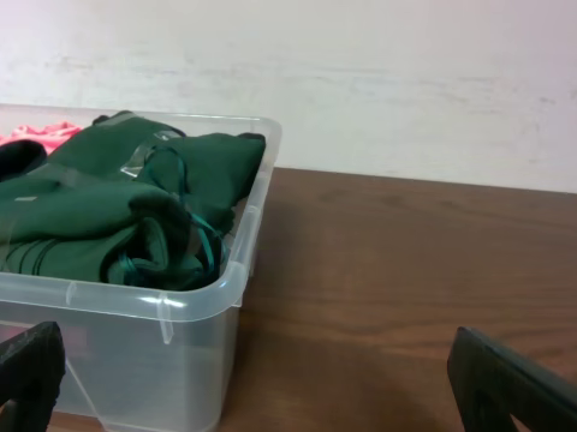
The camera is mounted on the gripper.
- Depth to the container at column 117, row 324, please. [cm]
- 17.2 centimetres.
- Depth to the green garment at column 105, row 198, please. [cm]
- 16.8 centimetres.
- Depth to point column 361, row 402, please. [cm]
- 27.8 centimetres.
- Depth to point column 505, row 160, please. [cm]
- 59.0 centimetres.
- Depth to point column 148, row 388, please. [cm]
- 20.5 centimetres.
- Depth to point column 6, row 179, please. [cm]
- 24.1 centimetres.
